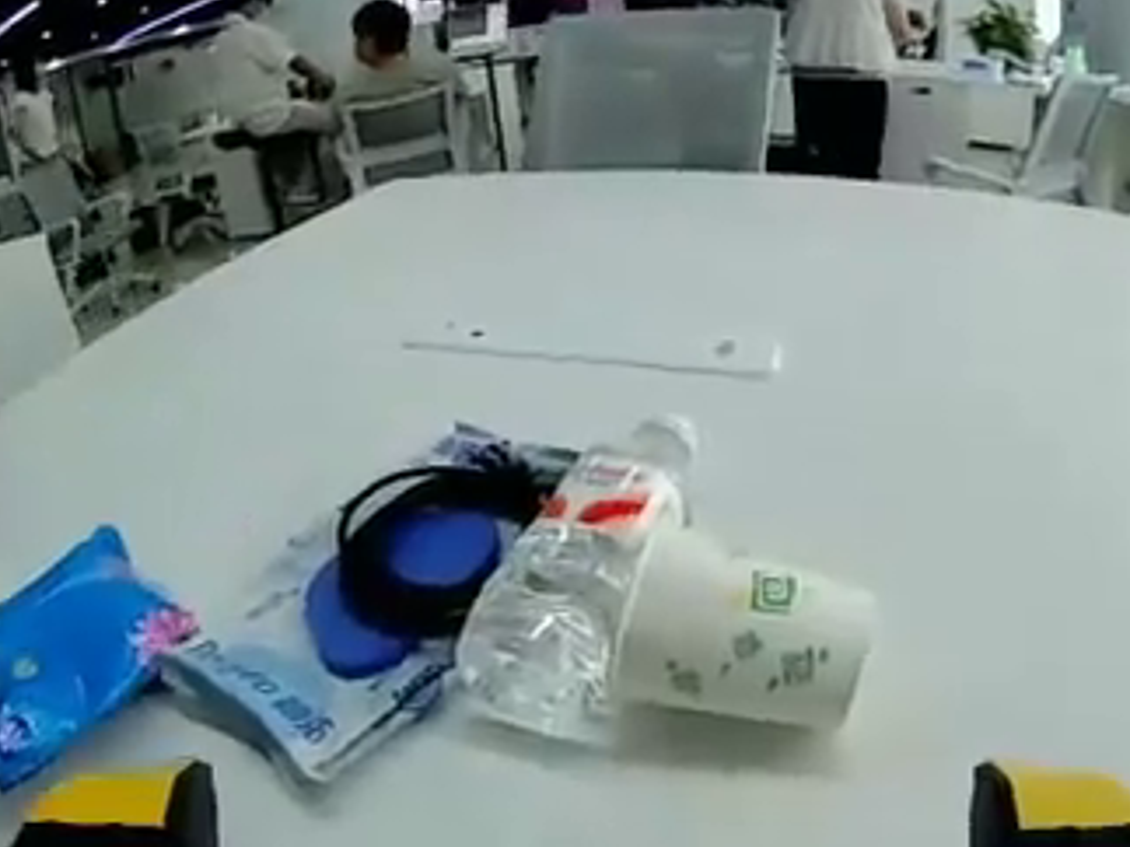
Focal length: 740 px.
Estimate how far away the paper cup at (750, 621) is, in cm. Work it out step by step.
True size ≈ 5.8 cm
Endpoints: (722, 713), (769, 562)
Size in the image = sqrt((769 - 722)^2 + (713 - 562)^2) = 158 px
Depth = focal length * true size / size in the image = 740 * 5.8 / 158 = 27.2 cm
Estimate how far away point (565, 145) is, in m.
1.20
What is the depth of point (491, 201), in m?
0.88
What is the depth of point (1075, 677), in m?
0.25
